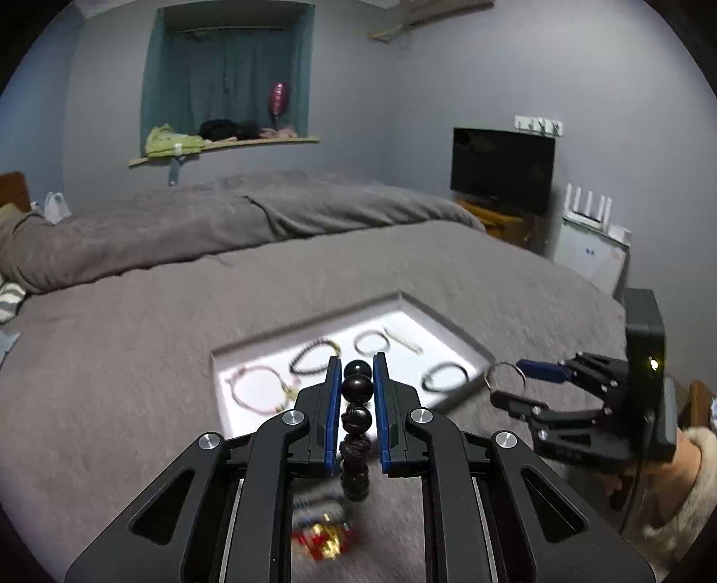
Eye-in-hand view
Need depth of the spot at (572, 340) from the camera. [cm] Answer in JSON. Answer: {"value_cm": 35.1}
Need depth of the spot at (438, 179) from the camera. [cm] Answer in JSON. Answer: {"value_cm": 201.1}
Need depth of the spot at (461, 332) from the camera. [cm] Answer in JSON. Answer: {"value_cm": 33.4}
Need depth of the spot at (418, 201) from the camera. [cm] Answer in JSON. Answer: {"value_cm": 91.6}
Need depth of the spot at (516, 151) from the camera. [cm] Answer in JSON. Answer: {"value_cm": 118.1}
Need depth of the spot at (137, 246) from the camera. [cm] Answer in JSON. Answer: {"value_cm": 56.5}
